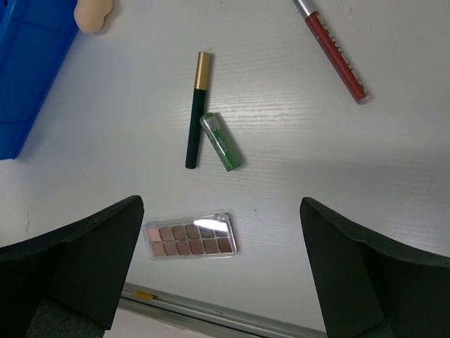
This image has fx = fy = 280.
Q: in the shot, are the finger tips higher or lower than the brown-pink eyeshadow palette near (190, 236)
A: higher
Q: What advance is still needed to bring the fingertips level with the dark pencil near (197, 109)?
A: approximately 0.166 m
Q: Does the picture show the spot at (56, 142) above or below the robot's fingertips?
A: above
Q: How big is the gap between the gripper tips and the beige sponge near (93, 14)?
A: approximately 0.312 m
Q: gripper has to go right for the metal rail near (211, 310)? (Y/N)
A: N
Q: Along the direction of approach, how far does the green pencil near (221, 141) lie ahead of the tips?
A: approximately 0.133 m
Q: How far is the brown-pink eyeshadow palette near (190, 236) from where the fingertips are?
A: approximately 0.218 m
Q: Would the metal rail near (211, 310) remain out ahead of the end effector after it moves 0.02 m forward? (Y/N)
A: N
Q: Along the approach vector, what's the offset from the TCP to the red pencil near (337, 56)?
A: approximately 0.152 m
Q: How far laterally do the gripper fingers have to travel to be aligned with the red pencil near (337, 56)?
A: 0.099 m right
